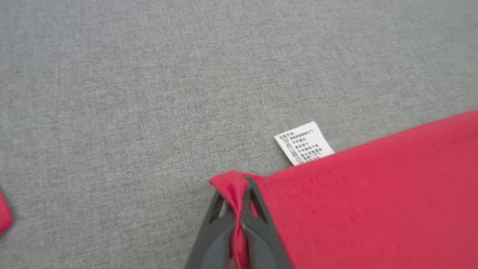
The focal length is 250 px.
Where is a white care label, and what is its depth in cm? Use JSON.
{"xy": [303, 142], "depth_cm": 13.6}
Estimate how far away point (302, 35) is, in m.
0.167
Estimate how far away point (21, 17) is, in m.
0.147
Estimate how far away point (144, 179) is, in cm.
11.9
